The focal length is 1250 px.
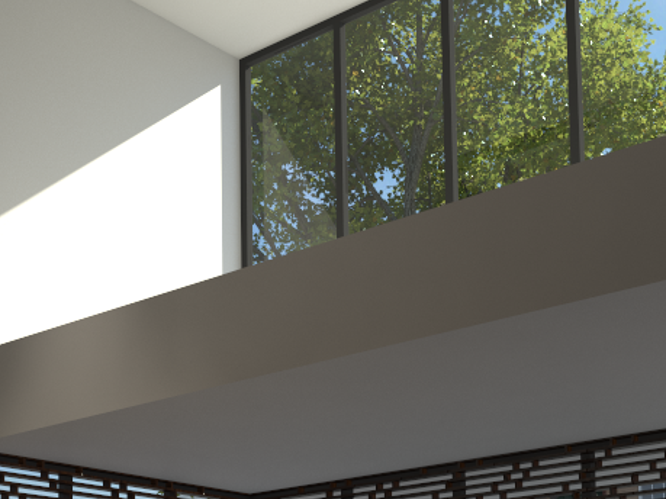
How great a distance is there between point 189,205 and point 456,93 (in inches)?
76.1

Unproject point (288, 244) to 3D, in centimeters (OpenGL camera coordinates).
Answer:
(-31, 2, -885)

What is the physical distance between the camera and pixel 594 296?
4.49 metres

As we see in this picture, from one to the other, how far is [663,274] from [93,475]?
423cm

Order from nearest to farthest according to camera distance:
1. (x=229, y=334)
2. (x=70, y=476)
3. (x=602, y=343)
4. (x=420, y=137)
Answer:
(x=602, y=343), (x=229, y=334), (x=70, y=476), (x=420, y=137)

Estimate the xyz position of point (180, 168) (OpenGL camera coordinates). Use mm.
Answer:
(-1016, 508, -8818)

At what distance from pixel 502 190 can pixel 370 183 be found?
3.65 metres

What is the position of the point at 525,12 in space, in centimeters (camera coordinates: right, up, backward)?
(115, 135, -803)

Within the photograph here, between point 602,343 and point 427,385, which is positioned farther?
point 427,385

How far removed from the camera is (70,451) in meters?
6.95

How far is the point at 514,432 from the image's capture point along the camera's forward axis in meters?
6.64

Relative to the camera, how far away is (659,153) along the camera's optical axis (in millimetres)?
4482

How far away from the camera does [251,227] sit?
912 centimetres

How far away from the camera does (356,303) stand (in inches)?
205

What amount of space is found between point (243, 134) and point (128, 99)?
3.39ft

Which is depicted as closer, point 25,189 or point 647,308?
point 647,308

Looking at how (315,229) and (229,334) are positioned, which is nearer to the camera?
(229,334)

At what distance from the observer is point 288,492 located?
824cm

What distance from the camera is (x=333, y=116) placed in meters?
8.87

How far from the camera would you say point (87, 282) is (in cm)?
792

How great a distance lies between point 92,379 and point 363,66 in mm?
3450

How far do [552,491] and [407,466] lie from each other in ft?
3.12

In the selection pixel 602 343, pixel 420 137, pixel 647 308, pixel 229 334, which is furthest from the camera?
pixel 420 137
